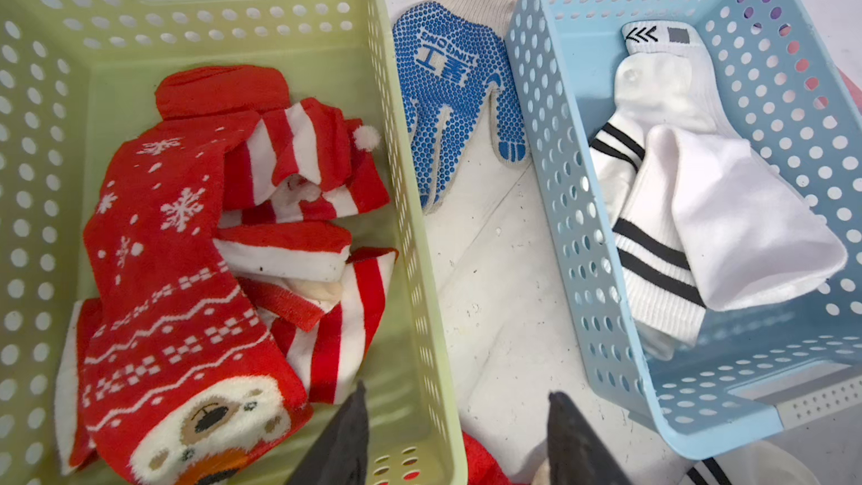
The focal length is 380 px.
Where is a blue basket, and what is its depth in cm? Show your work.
Position in the image: (780, 365)
Edges: (549, 224), (855, 107)
Size in pixels = sqrt((855 - 549)^2 + (224 - 107)^2) = 328 px
Real size ≈ 22.1 cm
Distance from the camera = focal length * real size / size in pixels = 380 * 22.1 / 328 = 25.6 cm
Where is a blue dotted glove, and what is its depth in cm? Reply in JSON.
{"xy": [455, 73], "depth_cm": 30.5}
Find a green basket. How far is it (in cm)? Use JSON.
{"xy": [56, 52], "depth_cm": 23.4}
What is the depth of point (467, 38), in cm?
31.6
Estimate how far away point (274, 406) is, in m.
0.20
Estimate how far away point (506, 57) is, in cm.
31.2
